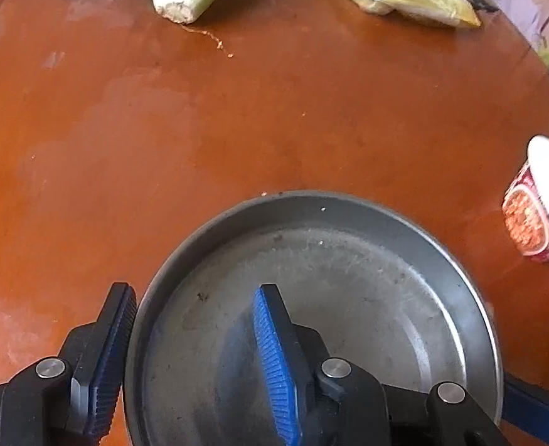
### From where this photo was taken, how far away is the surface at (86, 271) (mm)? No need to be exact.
About 174 mm.

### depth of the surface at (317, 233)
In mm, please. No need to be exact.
About 151 mm.

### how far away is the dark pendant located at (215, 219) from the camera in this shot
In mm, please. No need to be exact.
No dark pendant in view.

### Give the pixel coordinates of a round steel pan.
(339, 330)

